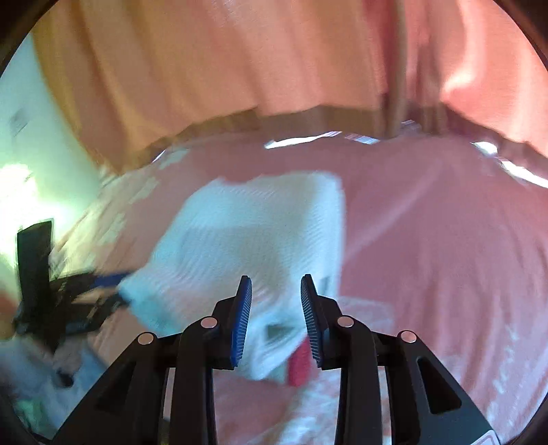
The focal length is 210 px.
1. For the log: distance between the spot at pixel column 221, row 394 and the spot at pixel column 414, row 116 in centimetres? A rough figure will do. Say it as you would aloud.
fifty-seven centimetres
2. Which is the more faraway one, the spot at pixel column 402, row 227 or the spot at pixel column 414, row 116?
the spot at pixel column 414, row 116
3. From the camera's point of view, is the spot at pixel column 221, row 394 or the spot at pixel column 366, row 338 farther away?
the spot at pixel column 221, row 394
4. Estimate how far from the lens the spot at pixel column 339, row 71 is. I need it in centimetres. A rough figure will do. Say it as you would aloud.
twenty-nine centimetres
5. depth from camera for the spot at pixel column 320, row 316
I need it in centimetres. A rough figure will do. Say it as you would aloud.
eight centimetres
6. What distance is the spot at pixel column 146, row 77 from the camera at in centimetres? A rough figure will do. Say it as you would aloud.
thirty-eight centimetres
